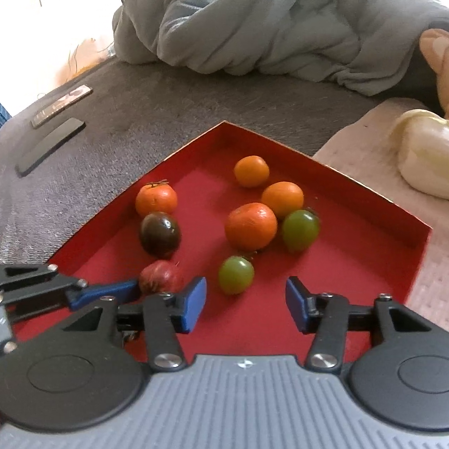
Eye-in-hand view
- A person faces the camera. To push the small green fruit located at (236,275) toward the wrinkled dark-red fruit located at (161,276), which way should they slide it, their right or left?
- Right
- To tow the small green fruit located at (236,275) over to the wrinkled dark-red fruit located at (161,276), which way should the robot drag it, right or left?
- Left
